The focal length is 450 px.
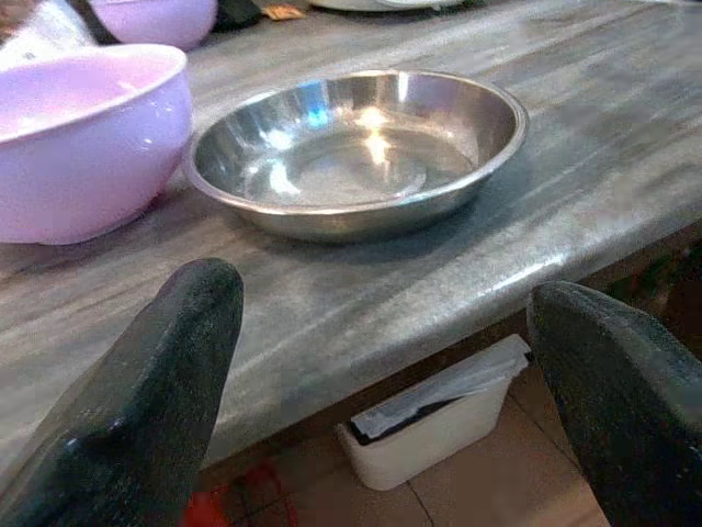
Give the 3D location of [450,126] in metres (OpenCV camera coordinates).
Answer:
(0.050, -0.072, 0.235)

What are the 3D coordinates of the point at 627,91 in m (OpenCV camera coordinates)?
(0.166, -0.104, 0.268)

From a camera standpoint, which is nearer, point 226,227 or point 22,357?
point 22,357

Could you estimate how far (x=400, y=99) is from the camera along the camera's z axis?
252 mm

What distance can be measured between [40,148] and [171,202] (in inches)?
2.77

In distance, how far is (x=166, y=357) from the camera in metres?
0.064

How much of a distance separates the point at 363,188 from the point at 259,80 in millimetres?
215

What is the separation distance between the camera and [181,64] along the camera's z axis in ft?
0.654

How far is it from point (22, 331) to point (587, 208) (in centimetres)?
22.5

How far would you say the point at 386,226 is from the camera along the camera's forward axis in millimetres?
168

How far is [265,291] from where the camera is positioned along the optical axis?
16.5 cm

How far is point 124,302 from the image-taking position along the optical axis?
0.554 ft

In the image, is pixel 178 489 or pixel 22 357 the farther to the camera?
pixel 22 357

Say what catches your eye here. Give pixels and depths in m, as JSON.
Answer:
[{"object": "steel bowl", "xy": [357, 149], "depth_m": 0.239}]

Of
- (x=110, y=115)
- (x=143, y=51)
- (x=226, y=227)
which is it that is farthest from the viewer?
(x=143, y=51)

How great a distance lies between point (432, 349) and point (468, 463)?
0.785 metres

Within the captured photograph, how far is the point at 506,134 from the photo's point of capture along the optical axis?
0.201 metres

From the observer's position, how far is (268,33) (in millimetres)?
502
